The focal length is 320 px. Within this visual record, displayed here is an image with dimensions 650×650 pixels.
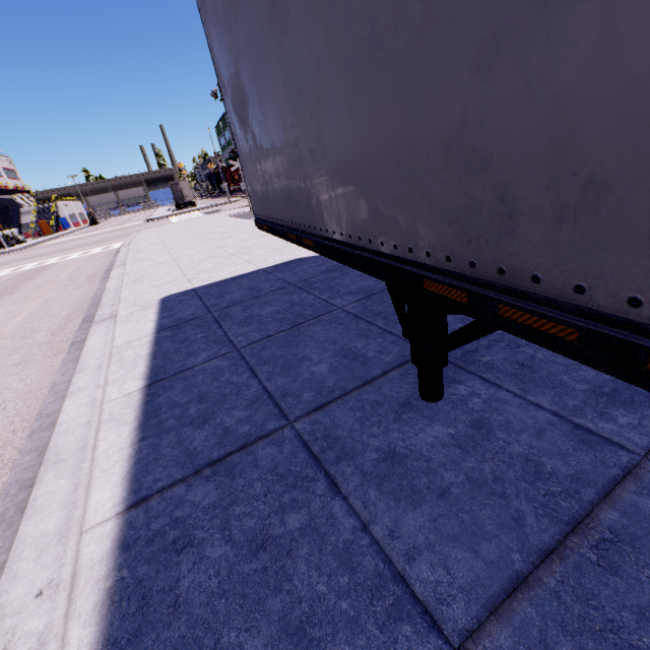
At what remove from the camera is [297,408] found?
231cm

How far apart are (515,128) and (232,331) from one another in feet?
11.0

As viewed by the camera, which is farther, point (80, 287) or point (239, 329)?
point (80, 287)

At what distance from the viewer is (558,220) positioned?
841mm

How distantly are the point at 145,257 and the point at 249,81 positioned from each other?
8.94 meters

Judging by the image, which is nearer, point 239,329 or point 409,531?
point 409,531

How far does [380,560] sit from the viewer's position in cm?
135

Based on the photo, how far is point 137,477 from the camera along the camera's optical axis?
6.59 ft

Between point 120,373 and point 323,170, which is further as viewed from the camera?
point 120,373

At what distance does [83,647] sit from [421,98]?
2.41 m

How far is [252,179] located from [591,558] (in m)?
4.21

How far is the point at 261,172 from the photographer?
341cm

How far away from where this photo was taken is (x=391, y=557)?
1.35m

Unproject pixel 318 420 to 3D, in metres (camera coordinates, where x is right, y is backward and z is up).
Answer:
(-0.04, -2.16, -0.64)

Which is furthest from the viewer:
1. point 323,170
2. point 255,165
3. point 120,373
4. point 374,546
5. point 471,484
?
point 255,165

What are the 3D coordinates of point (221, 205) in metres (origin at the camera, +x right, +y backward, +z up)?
(-11.71, -36.91, 13.55)

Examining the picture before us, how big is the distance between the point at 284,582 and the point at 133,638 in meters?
0.61

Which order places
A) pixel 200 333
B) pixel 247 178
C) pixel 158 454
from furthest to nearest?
1. pixel 247 178
2. pixel 200 333
3. pixel 158 454

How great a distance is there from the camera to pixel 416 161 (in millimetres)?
1244

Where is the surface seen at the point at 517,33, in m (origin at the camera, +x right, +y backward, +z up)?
(0.46, -0.78, 0.70)

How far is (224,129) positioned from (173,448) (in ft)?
279

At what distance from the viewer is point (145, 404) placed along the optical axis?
272 centimetres

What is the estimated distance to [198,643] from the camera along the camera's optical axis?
47.8 inches
